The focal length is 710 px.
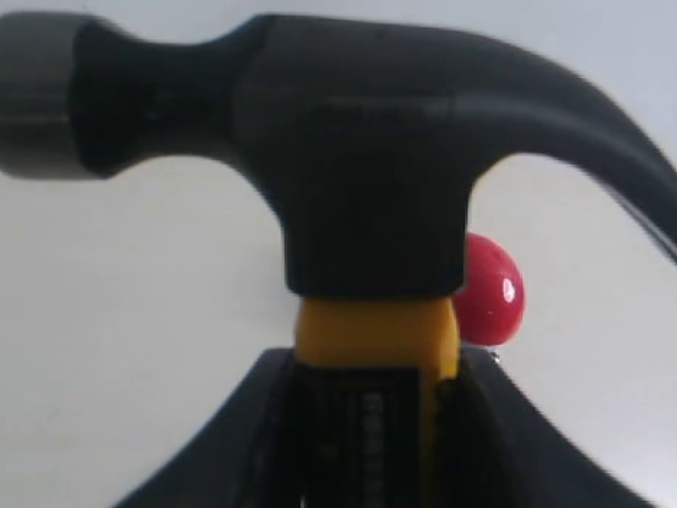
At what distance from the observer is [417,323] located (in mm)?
96

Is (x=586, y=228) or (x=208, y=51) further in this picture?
(x=586, y=228)

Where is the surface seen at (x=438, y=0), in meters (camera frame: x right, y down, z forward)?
(0.077, -0.195, 0.535)

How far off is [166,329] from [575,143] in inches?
13.82

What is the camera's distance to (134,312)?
0.410m

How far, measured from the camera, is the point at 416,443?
0.099 metres

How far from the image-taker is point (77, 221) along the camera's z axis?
0.427 meters

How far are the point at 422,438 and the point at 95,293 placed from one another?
1.110 ft

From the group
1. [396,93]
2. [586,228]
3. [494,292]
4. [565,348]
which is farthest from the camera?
[586,228]

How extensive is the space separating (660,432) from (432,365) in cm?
55.2

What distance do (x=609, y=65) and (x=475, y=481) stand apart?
63.1 cm

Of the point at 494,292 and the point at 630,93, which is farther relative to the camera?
the point at 630,93

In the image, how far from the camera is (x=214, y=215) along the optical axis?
1.580ft

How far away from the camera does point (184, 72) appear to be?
87 millimetres

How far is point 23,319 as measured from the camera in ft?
1.235

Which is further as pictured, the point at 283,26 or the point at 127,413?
the point at 127,413

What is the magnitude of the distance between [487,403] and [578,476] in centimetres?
1.8

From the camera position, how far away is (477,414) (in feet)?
0.308

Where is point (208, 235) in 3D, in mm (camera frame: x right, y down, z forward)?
(-85, -12, 469)

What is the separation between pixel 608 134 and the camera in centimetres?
9.1

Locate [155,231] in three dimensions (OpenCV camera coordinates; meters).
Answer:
(-0.114, -0.014, 0.450)

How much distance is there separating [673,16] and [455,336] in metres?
0.621

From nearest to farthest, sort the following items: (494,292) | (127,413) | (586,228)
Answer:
1. (127,413)
2. (494,292)
3. (586,228)
